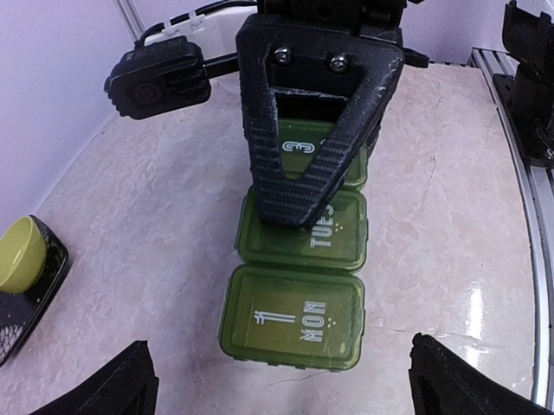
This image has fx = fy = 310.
To be in the horizontal centre of the wrist-camera image, the lime green bowl seen at (20, 277) would need to be nudged to the right.
The gripper is, relative to the black tray seen at (22, 310) in this image, on the right.
